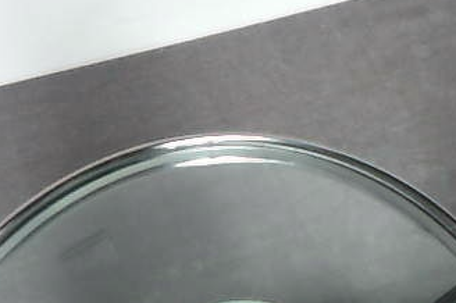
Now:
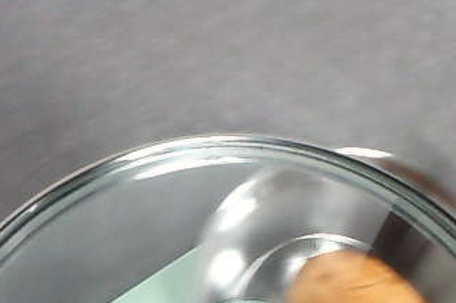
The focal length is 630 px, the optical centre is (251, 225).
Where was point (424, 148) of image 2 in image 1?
out of view
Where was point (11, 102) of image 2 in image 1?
[305, 116]
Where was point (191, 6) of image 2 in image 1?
out of view
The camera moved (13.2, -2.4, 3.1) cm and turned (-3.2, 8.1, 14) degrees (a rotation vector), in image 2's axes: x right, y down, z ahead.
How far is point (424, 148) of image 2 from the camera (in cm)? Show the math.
Same point in image 1: out of view, so can't triangulate
Estimated depth ≈ 51.5 cm
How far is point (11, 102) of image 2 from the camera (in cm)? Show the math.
Same point in image 1: (305, 116)
Lens distortion: small
With the camera's turn undone = (305, 116) rotated by (3.2, -8.1, -14) degrees = (184, 80)
Disparity in x = 184 - 11 = 173 px
Pixels from centre = 184 - 251 = -67 px
Depth = (focal length × move right - pixels from centre × move ahead) / disparity = (630 × 13.2 - (-67) × 3.1) / 173 = (8316 - (-207.7)) / 173 = 8523.7 / 173 = 49.3 cm
